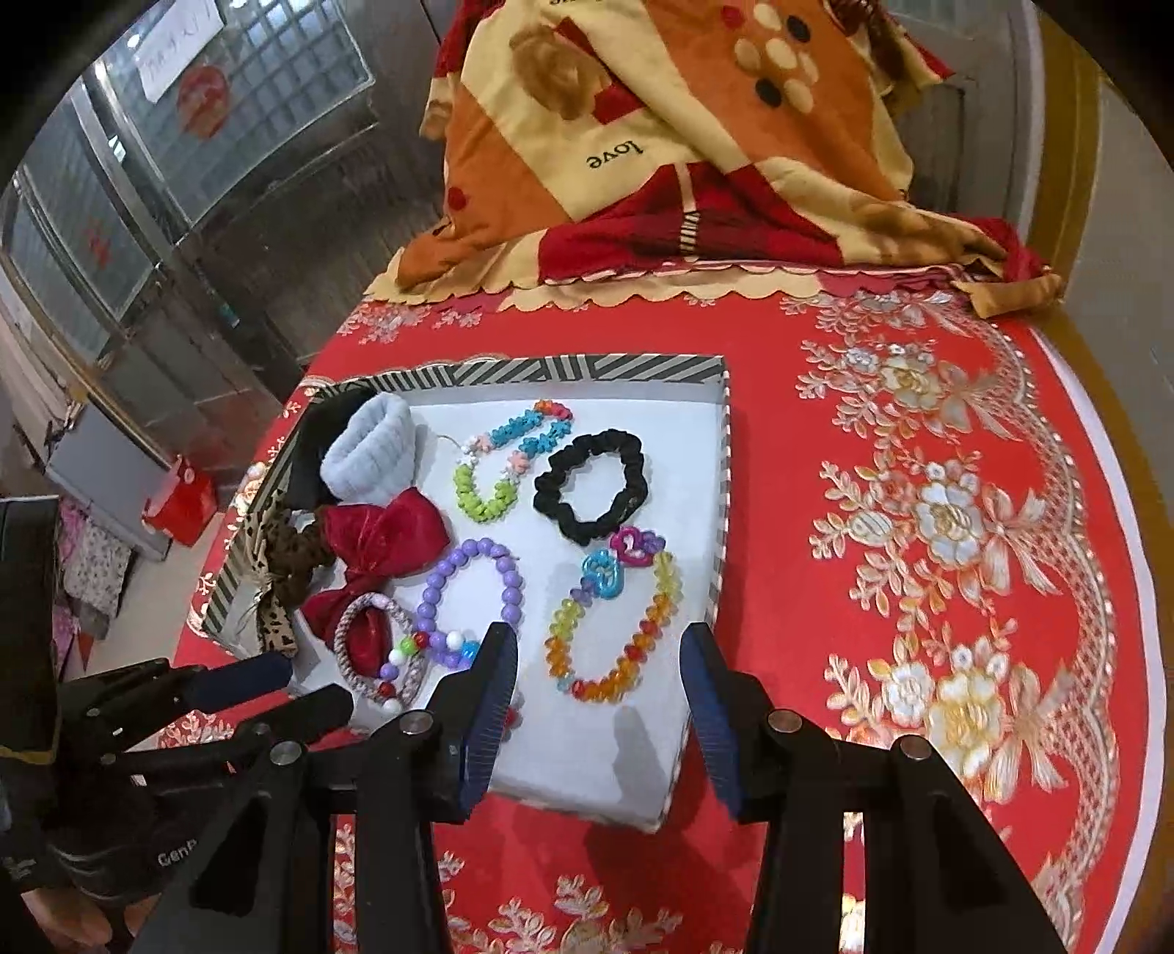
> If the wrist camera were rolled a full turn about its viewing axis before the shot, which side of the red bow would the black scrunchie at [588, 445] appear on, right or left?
right
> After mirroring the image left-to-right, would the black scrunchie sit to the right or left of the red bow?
left
